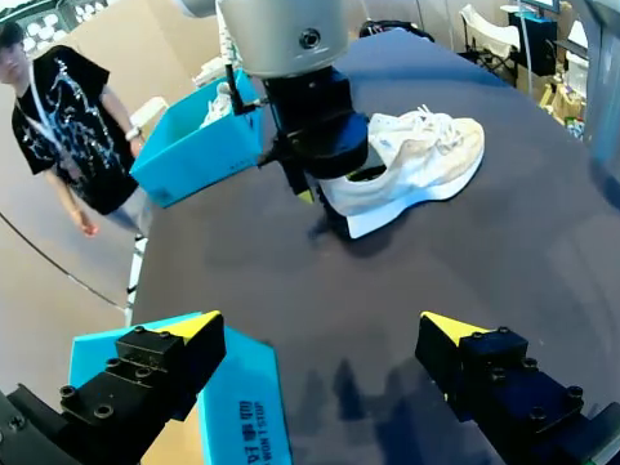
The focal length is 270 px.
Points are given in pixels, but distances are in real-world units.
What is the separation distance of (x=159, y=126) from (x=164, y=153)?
0.275 metres

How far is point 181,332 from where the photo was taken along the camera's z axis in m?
0.086

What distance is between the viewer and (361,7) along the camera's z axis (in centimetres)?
163.4

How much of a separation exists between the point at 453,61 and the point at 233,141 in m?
0.651

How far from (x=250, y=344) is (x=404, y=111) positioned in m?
0.531

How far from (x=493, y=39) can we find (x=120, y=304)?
3122 millimetres

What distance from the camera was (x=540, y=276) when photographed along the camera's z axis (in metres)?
0.250

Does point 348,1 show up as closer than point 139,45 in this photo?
Yes

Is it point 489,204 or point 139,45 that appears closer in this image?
point 489,204

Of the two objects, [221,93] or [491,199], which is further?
[221,93]

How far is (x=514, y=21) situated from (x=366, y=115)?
8.073 feet

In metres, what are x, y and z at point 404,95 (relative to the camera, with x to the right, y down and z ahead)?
(0.221, -0.322, 0.560)

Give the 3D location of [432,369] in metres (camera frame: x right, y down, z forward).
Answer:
(0.049, 0.057, 0.095)

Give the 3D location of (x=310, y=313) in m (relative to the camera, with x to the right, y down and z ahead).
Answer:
(-0.001, 0.107, 0.350)

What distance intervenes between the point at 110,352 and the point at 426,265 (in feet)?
1.527

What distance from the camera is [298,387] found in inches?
11.67

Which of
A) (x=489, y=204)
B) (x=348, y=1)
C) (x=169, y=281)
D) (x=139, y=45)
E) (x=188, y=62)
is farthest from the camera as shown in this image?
(x=188, y=62)

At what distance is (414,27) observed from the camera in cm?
138.3

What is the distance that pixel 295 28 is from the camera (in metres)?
0.146

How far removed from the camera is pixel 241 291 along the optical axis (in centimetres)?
41.0

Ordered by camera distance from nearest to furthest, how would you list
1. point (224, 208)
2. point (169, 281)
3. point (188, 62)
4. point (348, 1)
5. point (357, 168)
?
1. point (357, 168)
2. point (169, 281)
3. point (224, 208)
4. point (348, 1)
5. point (188, 62)

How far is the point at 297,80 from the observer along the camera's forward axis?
0.642 feet

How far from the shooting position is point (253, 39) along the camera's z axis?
0.503 ft
